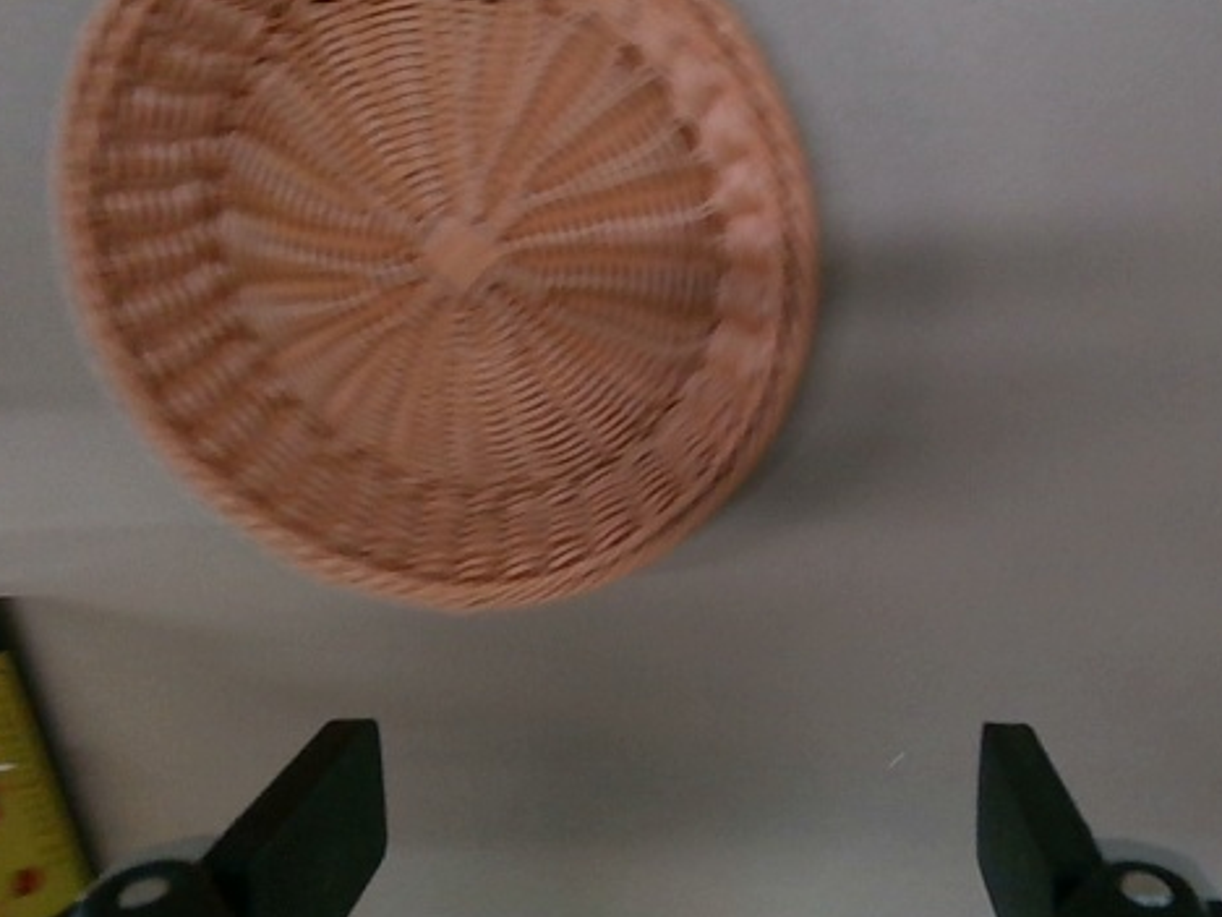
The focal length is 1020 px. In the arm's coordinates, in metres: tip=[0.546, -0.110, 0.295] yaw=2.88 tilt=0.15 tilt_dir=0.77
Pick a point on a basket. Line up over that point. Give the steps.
Basket: pixel (445, 220)
Going straight down, the gripper lands at: (775, 370)
Error right in the image ≈ -0.142 m
Error up in the image ≈ 0.053 m
Image right, in the arm's axes = (cos(yaw), sin(yaw)) = (cos(2.88), sin(2.88)) = (-0.966, 0.259)
Image up, in the arm's axes = (-sin(yaw), cos(yaw)) = (-0.259, -0.966)
Move = error right × image right + error up × image up = -0.142 × (-0.966, 0.259) + 0.053 × (-0.259, -0.966) = (0.123, -0.088) m
Target = tip + move = (0.546, -0.110) + (0.123, -0.088) = (0.669, -0.198) m
Distance to move = √(0.123² + (-0.088)²) = 0.151 m
Lined up to begin with (within 0.02 m)? 0.151 ≥ 0.02, so no
